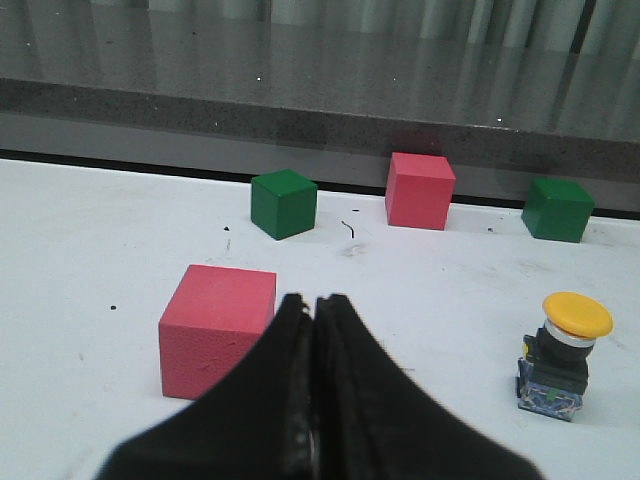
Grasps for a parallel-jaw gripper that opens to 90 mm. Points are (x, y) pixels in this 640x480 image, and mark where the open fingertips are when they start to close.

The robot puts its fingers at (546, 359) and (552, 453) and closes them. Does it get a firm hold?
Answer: No

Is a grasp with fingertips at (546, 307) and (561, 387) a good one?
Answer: Yes

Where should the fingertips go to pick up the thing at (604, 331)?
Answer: [[514, 325], [615, 371]]

